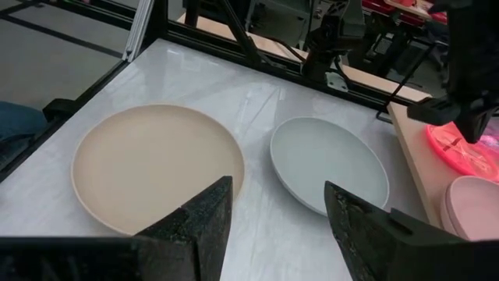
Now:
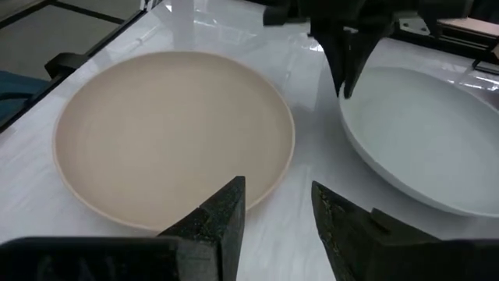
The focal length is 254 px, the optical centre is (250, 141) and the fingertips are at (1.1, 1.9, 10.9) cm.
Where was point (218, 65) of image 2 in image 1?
[188, 115]
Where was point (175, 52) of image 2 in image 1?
[154, 105]
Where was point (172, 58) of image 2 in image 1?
[154, 109]
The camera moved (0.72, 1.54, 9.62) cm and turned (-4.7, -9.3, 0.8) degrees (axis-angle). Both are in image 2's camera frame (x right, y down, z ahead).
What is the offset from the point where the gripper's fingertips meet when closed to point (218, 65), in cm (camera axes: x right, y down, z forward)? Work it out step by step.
Match in image 1: (188, 115)
Lens distortion: small
Without the rotation = (188, 115) rotated by (4.7, 9.3, -0.8) degrees = (229, 95)
Disparity in y = 95 - 65 = 30 px
Pixels from centre = 95 - 141 = -46 px
Depth = (focal length * move down - pixels from centre * move ahead) / disparity = (254 * 1.54 - (-46) * 9.62) / 30 = (391.16 - (-442.52)) / 30 = 833.68 / 30 = 27.8 cm
Right of the camera = (x - centre x) * depth / focal length = (218 - 250) * 27.8 / 254 = -3.5 cm
Down from the camera = (y - centre y) * depth / focal length = (65 - 141) * 27.8 / 254 = -8.3 cm
From the fingertips = (right, down, depth) - fingertips = (-3.5, -8.3, 27.8) - (1.1, 1.9, 10.9) = (-4.6, -10.2, 16.9) cm
Would the fingertips close on that exact spot? no
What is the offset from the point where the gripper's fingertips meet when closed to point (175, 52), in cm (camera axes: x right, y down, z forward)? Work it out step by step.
Match in image 1: (154, 105)
Lens distortion: small
Without the rotation = (154, 105) rotated by (4.7, 9.3, -0.8) degrees = (197, 87)
Disparity in y = 87 - 52 = 35 px
Pixels from centre = 87 - 141 = -54 px
Depth = (focal length * move down - pixels from centre * move ahead) / disparity = (254 * 1.54 - (-54) * 9.62) / 35 = (391.16 - (-519.48)) / 35 = 910.64 / 35 = 26.0 cm
Right of the camera = (x - centre x) * depth / focal length = (175 - 250) * 26.0 / 254 = -7.7 cm
Down from the camera = (y - centre y) * depth / focal length = (52 - 141) * 26.0 / 254 = -9.1 cm
From the fingertips = (right, down, depth) - fingertips = (-7.7, -9.1, 26.0) - (1.1, 1.9, 10.9) = (-8.8, -11.0, 15.1) cm
Would the fingertips close on that exact spot? no
